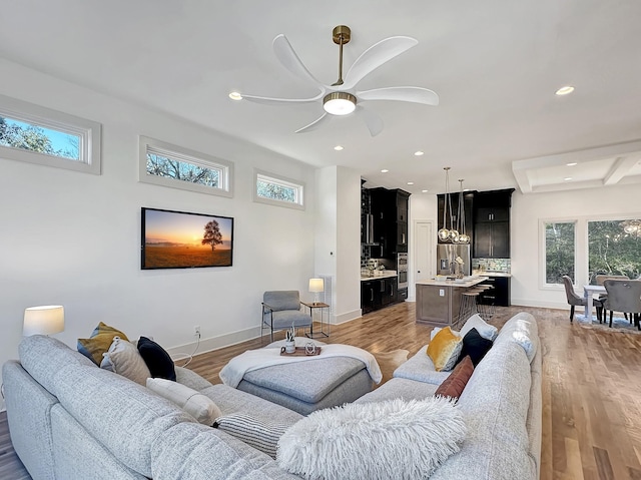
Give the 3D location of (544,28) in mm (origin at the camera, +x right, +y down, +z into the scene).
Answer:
(1662, -1569, 2410)

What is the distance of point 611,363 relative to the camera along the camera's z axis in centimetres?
416

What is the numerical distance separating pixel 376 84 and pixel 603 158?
14.7 ft

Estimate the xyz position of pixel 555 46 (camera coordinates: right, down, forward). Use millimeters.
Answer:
(1892, -1557, 2615)

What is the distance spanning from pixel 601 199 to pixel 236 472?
379 inches

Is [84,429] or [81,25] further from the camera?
[81,25]

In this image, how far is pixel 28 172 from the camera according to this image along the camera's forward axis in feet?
10.00

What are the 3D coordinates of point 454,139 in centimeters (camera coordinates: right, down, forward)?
(196, -147, 475)

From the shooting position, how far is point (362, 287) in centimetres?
720

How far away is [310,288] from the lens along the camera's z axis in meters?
5.62

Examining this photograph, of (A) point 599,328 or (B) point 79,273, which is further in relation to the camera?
(A) point 599,328

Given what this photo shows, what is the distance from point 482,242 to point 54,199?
900 centimetres

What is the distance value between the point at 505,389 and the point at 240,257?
4235 millimetres

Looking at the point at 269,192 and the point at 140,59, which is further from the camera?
the point at 269,192

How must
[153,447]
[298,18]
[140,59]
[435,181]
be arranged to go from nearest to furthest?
[153,447] < [298,18] < [140,59] < [435,181]

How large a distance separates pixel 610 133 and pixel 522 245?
4.49 meters

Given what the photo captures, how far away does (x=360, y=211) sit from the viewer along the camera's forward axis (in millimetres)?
6977

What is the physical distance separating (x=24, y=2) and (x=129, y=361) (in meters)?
2.52

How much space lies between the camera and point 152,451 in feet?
3.34

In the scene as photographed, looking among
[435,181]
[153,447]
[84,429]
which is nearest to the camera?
[153,447]

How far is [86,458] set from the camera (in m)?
1.25

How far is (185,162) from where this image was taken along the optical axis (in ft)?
14.6

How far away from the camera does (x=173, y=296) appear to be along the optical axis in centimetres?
416
